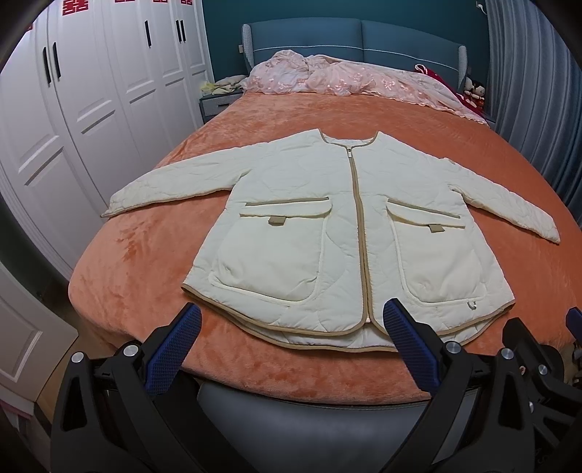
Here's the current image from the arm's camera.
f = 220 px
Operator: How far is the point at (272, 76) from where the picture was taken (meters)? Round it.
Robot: About 1.23 meters from the camera.
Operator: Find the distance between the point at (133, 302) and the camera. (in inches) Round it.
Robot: Roughly 11 inches from the viewpoint.
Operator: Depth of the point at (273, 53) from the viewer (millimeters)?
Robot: Somewhere near 1351 millimeters.
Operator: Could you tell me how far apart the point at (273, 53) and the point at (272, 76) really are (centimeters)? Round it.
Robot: Around 41 centimeters.
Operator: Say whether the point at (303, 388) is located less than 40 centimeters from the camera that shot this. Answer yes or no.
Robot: yes
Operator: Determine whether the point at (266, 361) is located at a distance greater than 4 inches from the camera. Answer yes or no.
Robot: yes
